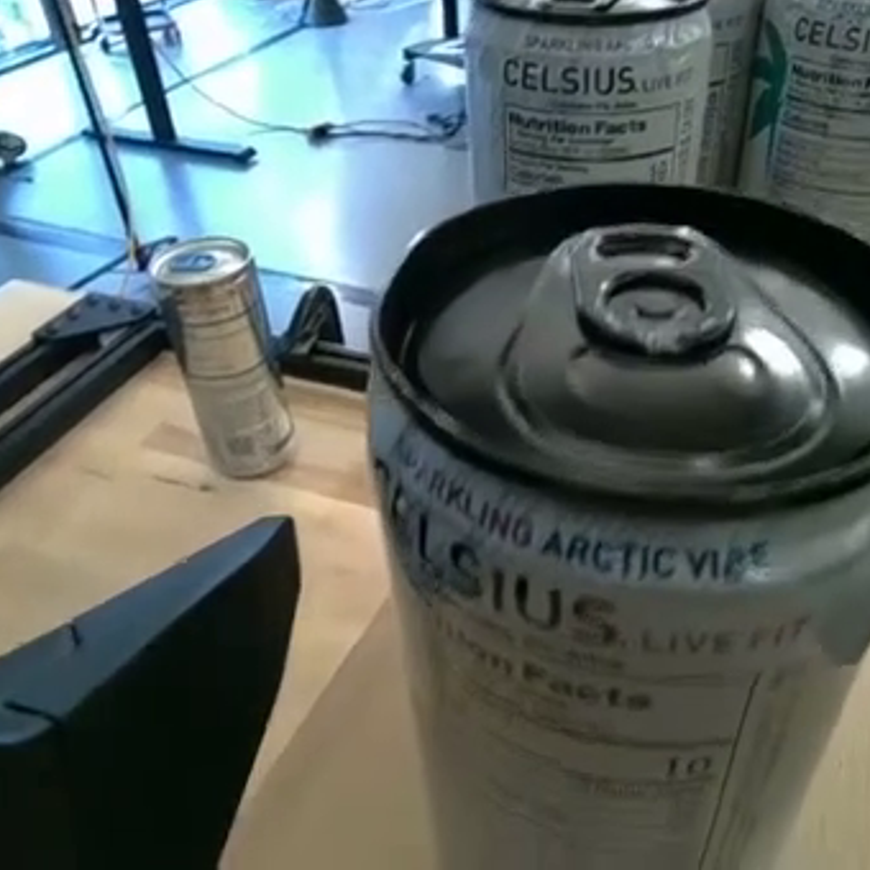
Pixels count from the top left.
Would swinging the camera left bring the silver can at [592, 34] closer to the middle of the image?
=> no
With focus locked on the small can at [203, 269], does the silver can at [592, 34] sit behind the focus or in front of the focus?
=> in front of the focus
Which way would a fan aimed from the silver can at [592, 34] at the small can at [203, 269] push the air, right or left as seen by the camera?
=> left
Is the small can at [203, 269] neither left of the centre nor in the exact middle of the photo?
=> no
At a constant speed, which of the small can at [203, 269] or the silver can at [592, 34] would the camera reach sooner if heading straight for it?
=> the silver can
